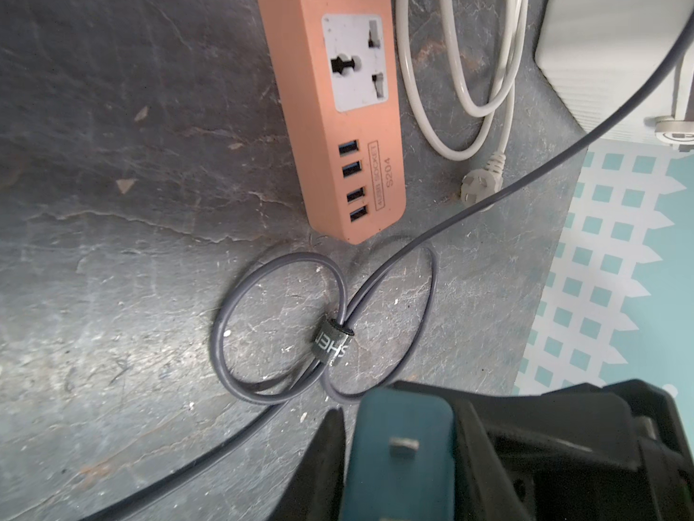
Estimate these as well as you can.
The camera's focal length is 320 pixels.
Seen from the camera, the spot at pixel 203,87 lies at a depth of 5.2 inches.
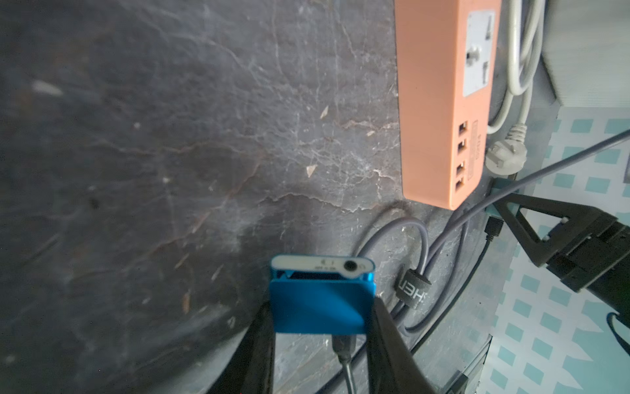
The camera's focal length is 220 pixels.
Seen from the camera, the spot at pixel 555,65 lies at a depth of 11.7 inches.
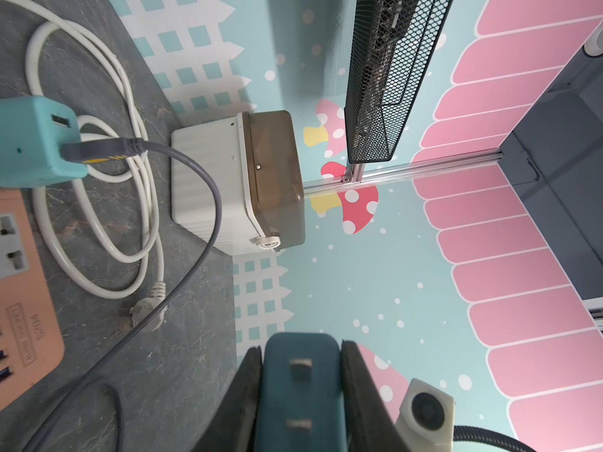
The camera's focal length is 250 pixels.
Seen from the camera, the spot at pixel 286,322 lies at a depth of 27.6 inches.
